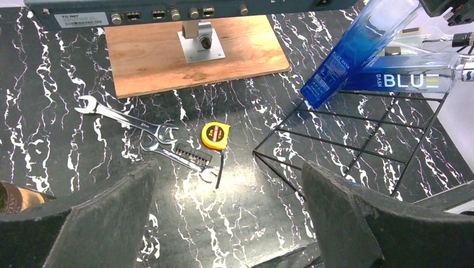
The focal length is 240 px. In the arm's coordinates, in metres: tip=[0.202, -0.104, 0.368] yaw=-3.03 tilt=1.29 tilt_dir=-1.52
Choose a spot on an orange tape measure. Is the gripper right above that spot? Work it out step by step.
Orange tape measure: at (215, 135)
Where the gripper would land: (193, 216)
Error right in the image ≈ 0.035 m
Error up in the image ≈ 0.166 m
Image right, in the arm's axes = (cos(yaw), sin(yaw)) = (cos(-3.03), sin(-3.03)) = (-0.994, -0.111)
Image up, in the arm's axes = (-sin(yaw), cos(yaw)) = (0.111, -0.994)
Move = error right * image right + error up * image up = 0.035 * (-0.994, -0.111) + 0.166 * (0.111, -0.994) = (-0.016, -0.169) m
Target = tip + move = (0.202, -0.104) + (-0.016, -0.169) = (0.186, -0.273) m
Distance to move = sqrt((-0.016)^2 + (-0.169)^2) = 0.170 m
Lined up (within 0.02 m)? 0.170 >= 0.02, so no
